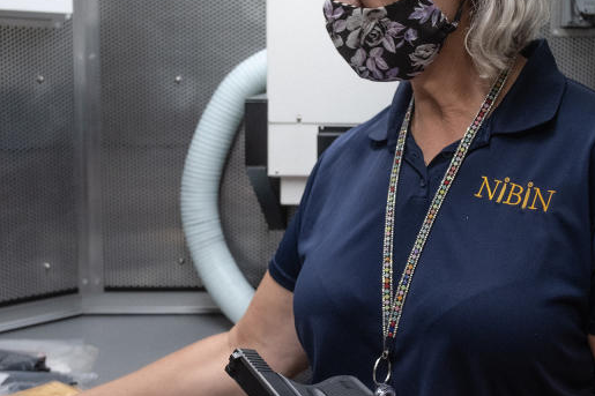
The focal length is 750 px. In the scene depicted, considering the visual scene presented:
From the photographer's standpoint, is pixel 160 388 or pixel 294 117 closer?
pixel 160 388

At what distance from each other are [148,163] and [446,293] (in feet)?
4.94

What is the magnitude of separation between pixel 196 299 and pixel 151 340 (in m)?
0.26

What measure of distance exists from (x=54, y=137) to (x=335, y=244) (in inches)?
54.9

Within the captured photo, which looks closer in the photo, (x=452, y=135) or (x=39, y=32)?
(x=452, y=135)

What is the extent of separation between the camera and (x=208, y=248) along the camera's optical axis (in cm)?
204

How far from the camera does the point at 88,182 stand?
2185 millimetres

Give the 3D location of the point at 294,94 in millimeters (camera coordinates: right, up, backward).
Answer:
(-7, 243, -1769)

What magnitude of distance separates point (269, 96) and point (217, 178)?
348 millimetres

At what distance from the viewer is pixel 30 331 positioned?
6.75ft

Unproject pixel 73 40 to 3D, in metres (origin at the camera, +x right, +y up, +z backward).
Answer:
(-0.61, 0.43, -2.12)

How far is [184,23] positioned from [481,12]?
1.38 metres

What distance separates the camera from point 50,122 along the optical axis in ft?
6.88

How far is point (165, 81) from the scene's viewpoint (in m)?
2.15

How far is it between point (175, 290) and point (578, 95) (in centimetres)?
159

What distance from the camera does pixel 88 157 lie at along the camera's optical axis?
7.14 ft

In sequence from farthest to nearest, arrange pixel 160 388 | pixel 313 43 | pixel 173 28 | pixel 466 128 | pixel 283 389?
pixel 173 28, pixel 313 43, pixel 160 388, pixel 466 128, pixel 283 389

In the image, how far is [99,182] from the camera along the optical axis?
2189mm

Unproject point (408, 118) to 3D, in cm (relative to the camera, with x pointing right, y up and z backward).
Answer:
(14, 10, -97)

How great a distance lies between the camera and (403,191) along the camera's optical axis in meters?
0.90

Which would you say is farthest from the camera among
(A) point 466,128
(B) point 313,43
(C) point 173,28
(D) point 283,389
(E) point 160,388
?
(C) point 173,28

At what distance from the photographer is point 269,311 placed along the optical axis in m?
1.08

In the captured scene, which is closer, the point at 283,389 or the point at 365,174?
the point at 283,389
